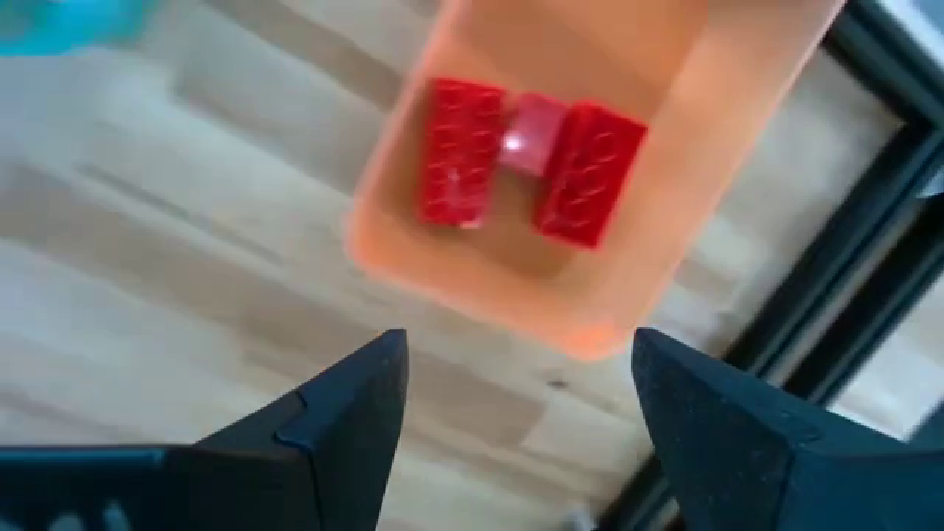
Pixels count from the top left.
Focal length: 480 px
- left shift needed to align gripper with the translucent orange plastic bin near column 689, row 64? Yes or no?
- No
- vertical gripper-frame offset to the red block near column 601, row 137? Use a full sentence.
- According to the wrist camera, the red block near column 601, row 137 sits relative to the claw's center line at 3.5 cm up.
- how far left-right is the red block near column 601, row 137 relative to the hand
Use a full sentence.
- The left-right offset of the red block near column 601, row 137 with respect to the end effector is 4.1 cm right.
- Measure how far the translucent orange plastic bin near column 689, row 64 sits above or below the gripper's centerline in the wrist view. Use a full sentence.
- Viewed through the wrist-mounted camera, the translucent orange plastic bin near column 689, row 64 is displaced vertically from the gripper's boresight by 6.7 cm up.
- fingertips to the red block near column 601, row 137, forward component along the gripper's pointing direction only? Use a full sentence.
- Looking down the gripper's axis, the fingertips are behind the red block near column 601, row 137 by 12.1 cm.
